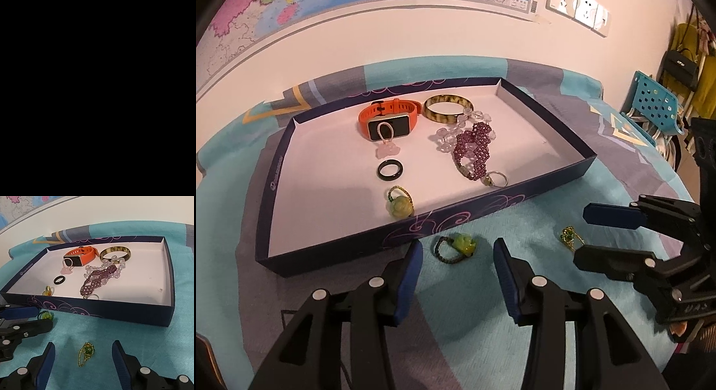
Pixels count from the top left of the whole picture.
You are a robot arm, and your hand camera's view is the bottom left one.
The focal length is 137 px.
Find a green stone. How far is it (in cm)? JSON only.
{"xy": [87, 351], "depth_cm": 13.6}
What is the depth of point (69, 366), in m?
0.135
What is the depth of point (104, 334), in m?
0.147
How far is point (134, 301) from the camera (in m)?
0.164
